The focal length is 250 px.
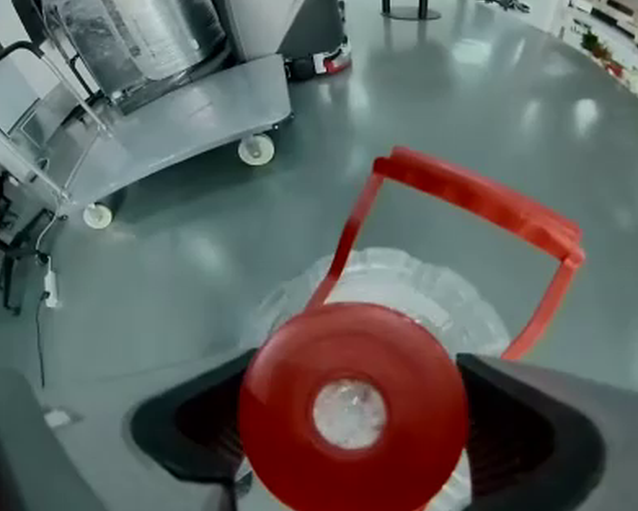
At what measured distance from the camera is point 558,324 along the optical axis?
0.433 m

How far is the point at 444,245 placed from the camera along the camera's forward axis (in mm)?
599

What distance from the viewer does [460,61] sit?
1.016 m

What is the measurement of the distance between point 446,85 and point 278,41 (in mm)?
837

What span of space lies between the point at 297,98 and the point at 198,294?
0.961m

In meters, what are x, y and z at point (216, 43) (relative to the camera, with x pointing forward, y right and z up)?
(1.065, -0.616, 1.147)

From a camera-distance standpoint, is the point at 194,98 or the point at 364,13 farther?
the point at 364,13

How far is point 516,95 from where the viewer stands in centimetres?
81.2

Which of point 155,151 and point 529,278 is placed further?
point 155,151

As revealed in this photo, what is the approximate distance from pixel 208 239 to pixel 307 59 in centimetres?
98.8

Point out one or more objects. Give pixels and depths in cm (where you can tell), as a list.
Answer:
- red cap [354,407]
- cart [186,111]: 85.6 cm

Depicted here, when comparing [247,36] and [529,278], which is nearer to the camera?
[529,278]

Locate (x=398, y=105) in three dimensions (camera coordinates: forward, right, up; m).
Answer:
(0.897, 0.326, 0.641)

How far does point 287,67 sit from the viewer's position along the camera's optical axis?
1077 mm

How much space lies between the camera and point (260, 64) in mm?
939

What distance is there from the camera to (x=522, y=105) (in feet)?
2.550

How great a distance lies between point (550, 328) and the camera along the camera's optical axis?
0.436 meters

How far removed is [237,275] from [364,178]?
483 mm
